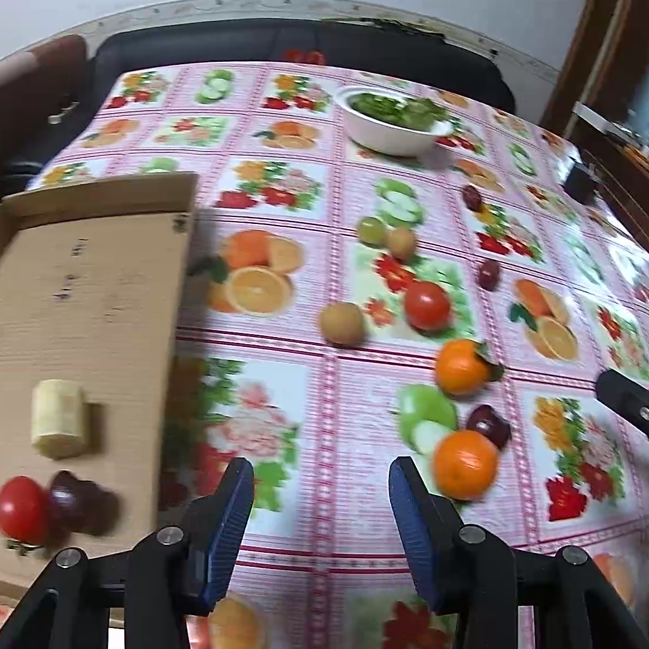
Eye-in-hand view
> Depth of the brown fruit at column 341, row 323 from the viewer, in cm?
approximately 20.8 cm
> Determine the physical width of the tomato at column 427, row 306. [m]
approximately 0.031 m
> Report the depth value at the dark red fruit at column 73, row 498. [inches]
approximately 5.0 in
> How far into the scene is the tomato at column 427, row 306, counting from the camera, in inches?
approximately 8.6 in
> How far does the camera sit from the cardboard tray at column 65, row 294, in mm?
approximately 204 mm
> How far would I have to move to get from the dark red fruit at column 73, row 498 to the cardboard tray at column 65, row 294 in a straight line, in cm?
approximately 15.4 cm
